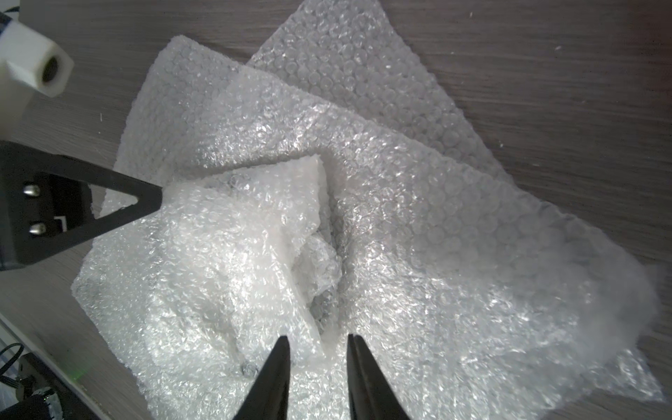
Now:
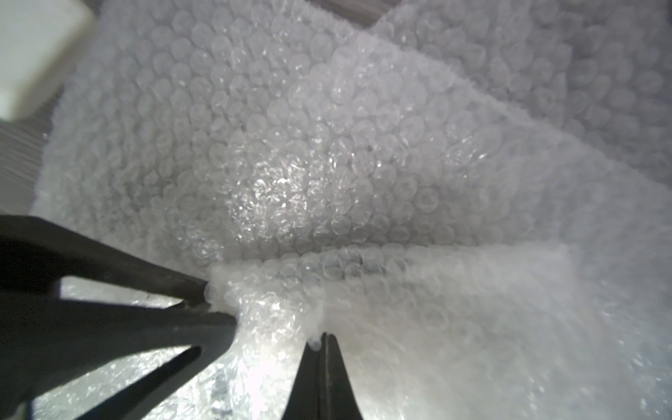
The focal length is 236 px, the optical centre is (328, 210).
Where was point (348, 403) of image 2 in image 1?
on the gripper
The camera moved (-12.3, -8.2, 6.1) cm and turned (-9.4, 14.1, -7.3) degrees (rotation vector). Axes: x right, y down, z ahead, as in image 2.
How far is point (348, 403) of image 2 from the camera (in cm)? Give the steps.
Match in image 1: it moves with the camera, so can't triangulate
Estimated depth ≈ 6.4 cm
